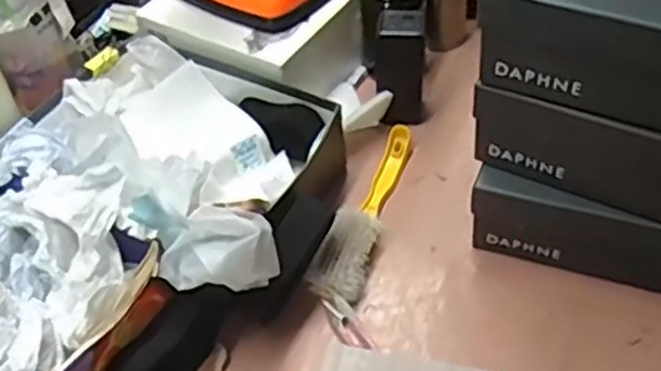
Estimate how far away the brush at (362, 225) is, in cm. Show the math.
Opposite edges: (410, 129), (322, 304)
Real size across the line of sight ≈ 21.0 cm
Size in the image = √((410 - 322)² + (304 - 129)²) = 196 px
Focal length ≈ 770 px
Depth = focal length × real size / size in the image = 770 × 21.0 / 196 = 82.5 cm
